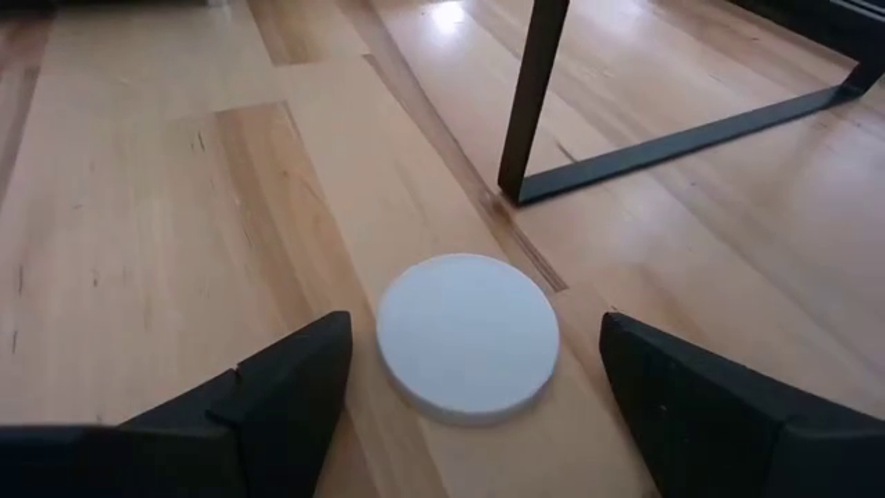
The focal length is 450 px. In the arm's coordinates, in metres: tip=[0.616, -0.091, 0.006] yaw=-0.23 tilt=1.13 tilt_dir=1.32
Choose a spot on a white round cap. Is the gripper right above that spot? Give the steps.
White round cap: pixel (468, 334)
Where the gripper would land: (481, 337)
Gap right in the picture ≈ -0.003 m
Gap up in the picture ≈ 0.001 m
Picture right, in the arm's axes = (cos(yaw), sin(yaw)) = (cos(-0.23), sin(-0.23)) = (0.974, -0.228)
Picture up, in the arm's axes = (-sin(yaw), cos(yaw)) = (0.228, 0.974)
Move = gap right * picture right + gap up * picture up = -0.003 * (0.974, -0.228) + 0.001 * (0.228, 0.974) = (-0.003, 0.002) m
Goal = tip + move = (0.616, -0.091) + (-0.003, 0.002) = (0.613, -0.089) m
Length of the move = sqrt((-0.003)^2 + 0.002^2) = 0.004 m
Lined up (within 0.02 m)? 0.004 < 0.02, so yes
